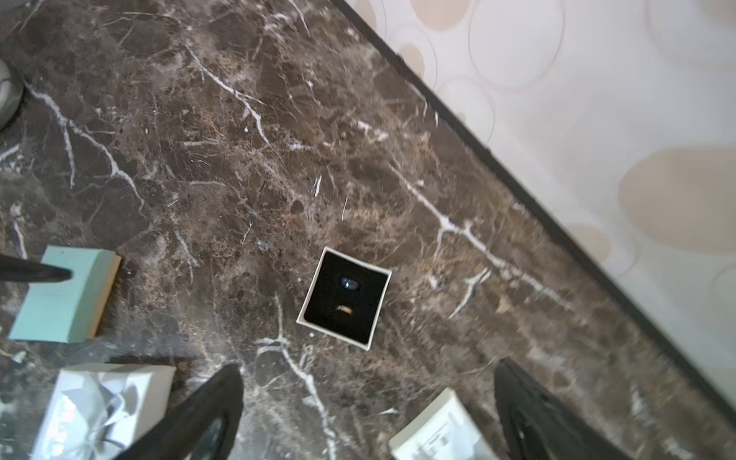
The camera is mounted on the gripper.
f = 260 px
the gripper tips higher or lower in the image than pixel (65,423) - Higher
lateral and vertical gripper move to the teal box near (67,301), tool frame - Left by 274 millimetres / down by 71 millimetres
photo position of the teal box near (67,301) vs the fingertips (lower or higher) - Higher
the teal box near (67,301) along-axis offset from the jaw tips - 117 millimetres
